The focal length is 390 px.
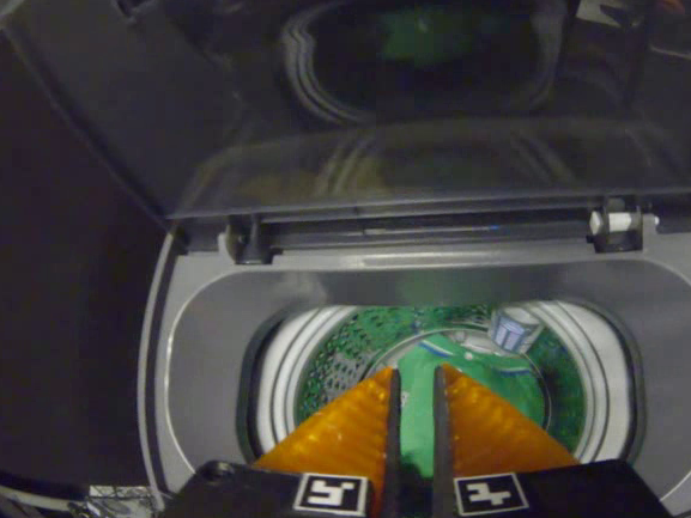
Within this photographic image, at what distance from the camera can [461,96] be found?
146 millimetres

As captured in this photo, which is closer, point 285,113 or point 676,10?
point 676,10

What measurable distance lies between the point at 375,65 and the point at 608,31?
3.87 inches

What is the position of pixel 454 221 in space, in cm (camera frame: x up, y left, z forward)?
(2.6, -6.7, 23.0)

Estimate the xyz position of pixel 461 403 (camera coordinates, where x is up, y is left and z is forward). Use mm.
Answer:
(-55, -35, 113)

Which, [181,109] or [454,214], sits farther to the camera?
[454,214]

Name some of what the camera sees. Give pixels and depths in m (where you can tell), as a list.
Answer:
- drum (594,383)
- clothes (522,371)
- lid (474,24): 0.111 m
- small white catch (620,223): 0.183 m
- small square black-and-white marker (331,493): 0.063 m

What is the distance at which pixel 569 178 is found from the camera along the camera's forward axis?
18.3cm

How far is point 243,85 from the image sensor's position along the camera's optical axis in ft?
0.513

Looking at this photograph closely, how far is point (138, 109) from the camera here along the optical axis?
0.178m

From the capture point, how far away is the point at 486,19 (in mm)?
108

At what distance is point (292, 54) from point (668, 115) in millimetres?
181

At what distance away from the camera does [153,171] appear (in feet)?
0.760

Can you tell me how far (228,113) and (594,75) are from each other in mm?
173

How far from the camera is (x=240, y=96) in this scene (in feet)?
0.536

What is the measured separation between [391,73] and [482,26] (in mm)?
44

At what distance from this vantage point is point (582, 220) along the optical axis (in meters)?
0.202

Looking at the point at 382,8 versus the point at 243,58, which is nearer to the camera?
the point at 382,8
